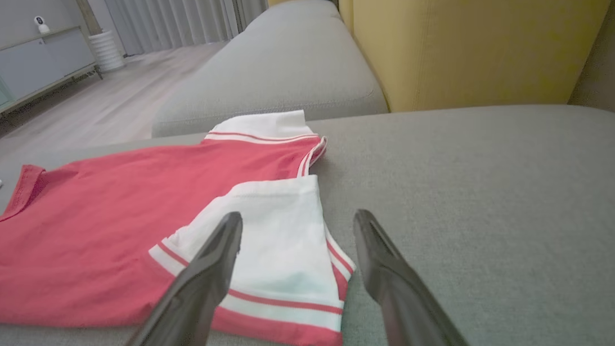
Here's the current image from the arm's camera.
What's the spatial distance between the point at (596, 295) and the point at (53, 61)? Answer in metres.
3.231 metres
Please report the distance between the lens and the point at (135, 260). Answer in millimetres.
217 millimetres
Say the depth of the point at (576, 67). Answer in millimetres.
490 millimetres
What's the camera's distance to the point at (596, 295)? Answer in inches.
6.7 inches
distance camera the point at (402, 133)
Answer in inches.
14.2 inches
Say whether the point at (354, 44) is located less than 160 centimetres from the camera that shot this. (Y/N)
Y
